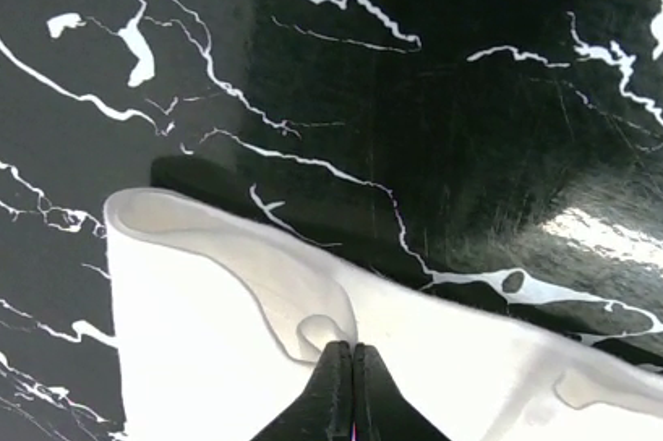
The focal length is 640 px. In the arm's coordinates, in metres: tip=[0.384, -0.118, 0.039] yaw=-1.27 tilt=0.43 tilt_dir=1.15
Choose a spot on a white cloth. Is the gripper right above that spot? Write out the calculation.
White cloth: pixel (229, 307)
Going straight down, the gripper lands at: (384, 298)
Offset right in the picture ~ -0.043 m
Offset up in the picture ~ -0.006 m
Picture right, in the arm's axes = (cos(yaw), sin(yaw)) = (cos(-1.27), sin(-1.27)) = (0.296, -0.955)
Picture up, in the arm's axes = (-sin(yaw), cos(yaw)) = (0.955, 0.296)
Move = offset right * picture right + offset up * picture up = -0.043 * (0.296, -0.955) + (-0.006) * (0.955, 0.296) = (-0.018, 0.039) m
Goal = tip + move = (0.384, -0.118) + (-0.018, 0.039) = (0.366, -0.079) m
Length of the move = sqrt((-0.018)**2 + 0.039**2) = 0.043 m
Lined up (within 0.02 m)? 0.043 >= 0.02, so no
